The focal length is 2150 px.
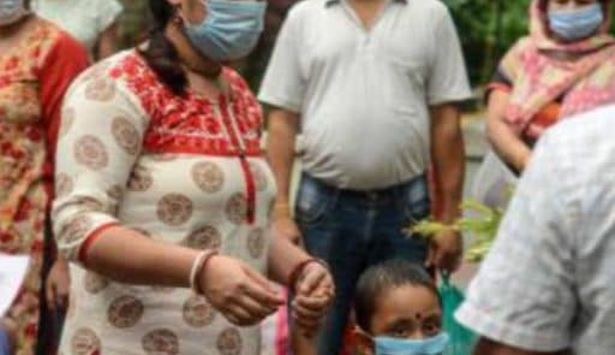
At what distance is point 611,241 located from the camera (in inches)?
129

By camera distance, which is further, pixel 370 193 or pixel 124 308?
pixel 370 193

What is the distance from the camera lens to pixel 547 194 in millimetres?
3302

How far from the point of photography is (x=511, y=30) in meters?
15.8

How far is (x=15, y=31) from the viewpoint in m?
7.12

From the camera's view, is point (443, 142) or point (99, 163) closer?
point (99, 163)

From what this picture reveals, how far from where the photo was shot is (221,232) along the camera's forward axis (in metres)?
4.97

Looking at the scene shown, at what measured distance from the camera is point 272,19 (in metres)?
13.9

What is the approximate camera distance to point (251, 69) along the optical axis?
15229 millimetres

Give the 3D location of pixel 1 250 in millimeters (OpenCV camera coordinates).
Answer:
(-994, 238, 6969)

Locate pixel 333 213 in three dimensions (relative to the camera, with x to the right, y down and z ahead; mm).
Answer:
(93, 129, 7707)

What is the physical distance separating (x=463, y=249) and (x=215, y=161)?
3101mm

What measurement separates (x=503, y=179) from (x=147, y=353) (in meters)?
3.46

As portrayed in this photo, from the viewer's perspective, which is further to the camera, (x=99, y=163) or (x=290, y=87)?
(x=290, y=87)

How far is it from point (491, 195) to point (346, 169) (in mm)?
843

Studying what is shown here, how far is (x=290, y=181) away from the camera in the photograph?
7.89 metres

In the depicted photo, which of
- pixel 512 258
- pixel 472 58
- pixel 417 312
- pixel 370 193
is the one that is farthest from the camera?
pixel 472 58

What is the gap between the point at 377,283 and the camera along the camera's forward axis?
5737 mm

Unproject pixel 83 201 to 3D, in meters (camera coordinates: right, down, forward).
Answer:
(-0.50, 0.05, 4.80)

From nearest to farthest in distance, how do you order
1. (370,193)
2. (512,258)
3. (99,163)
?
(512,258)
(99,163)
(370,193)

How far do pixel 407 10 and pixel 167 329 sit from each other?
3.15 meters

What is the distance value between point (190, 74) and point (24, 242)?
2.07m

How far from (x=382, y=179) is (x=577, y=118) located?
4.27 meters
